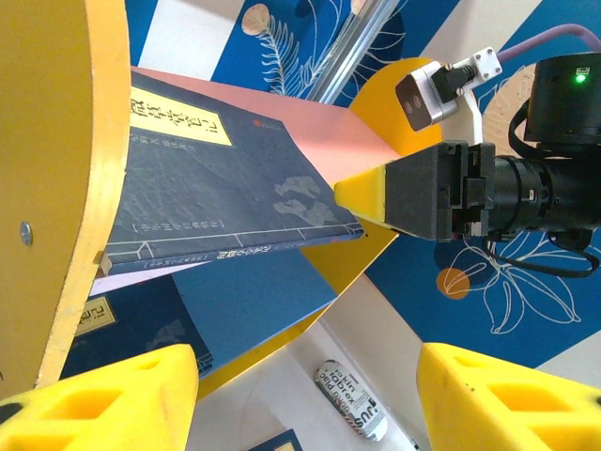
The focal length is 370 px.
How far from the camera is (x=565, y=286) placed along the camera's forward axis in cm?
58.4

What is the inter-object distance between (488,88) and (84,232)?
0.651 m

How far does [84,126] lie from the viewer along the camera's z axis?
0.116m

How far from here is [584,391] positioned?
65 mm

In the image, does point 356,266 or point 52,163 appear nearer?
point 52,163

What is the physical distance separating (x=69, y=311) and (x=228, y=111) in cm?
17.4

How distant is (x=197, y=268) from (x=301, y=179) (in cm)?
29.3

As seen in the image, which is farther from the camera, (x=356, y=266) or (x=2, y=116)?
(x=356, y=266)

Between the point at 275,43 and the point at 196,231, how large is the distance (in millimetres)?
555

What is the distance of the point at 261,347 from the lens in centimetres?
66.8

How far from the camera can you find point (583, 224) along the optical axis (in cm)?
26.5

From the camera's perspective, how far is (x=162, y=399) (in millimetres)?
74

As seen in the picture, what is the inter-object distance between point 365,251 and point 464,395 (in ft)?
1.861

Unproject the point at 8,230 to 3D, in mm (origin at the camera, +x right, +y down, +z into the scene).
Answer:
(-141, 3, 177)

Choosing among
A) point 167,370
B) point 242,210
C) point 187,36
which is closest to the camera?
point 167,370

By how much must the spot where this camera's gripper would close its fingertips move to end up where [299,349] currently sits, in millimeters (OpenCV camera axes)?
(-5, 211, 631)

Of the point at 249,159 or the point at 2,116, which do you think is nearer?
the point at 2,116

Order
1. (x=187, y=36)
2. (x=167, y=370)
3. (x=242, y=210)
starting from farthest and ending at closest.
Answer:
(x=187, y=36) → (x=242, y=210) → (x=167, y=370)

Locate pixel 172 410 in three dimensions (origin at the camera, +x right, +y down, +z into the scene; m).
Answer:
(-0.028, 0.040, 0.079)

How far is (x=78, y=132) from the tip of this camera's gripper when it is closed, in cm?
10.2

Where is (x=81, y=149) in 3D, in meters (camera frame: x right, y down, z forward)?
(-0.072, -0.025, 0.120)

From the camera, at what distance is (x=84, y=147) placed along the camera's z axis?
0.119 metres

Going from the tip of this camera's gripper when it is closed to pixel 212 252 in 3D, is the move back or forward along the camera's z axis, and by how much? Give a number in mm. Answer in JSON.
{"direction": "forward", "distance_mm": 81}

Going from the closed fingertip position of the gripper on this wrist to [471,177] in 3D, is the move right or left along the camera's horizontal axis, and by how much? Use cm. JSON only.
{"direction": "right", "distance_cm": 10.7}

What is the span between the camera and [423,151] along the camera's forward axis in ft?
0.733

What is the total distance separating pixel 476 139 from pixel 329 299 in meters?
0.446

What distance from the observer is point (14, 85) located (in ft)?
0.472
